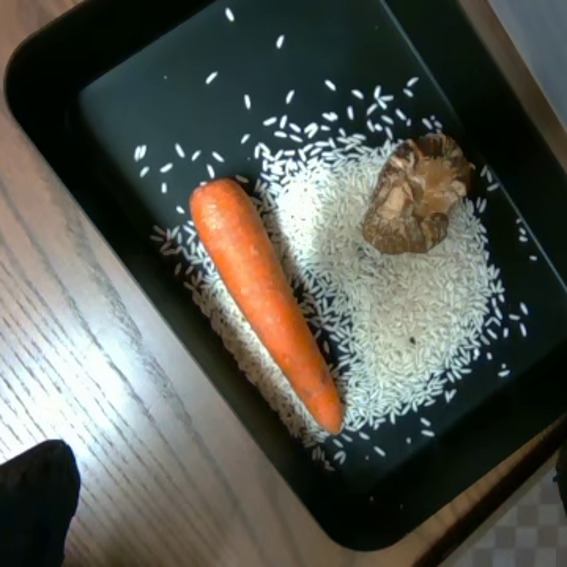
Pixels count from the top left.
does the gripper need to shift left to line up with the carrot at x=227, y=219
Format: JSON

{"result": true}

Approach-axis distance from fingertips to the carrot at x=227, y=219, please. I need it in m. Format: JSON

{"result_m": 0.144}

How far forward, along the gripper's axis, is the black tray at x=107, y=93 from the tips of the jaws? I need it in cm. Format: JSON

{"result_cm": 18.9}

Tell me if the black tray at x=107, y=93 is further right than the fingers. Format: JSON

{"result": false}

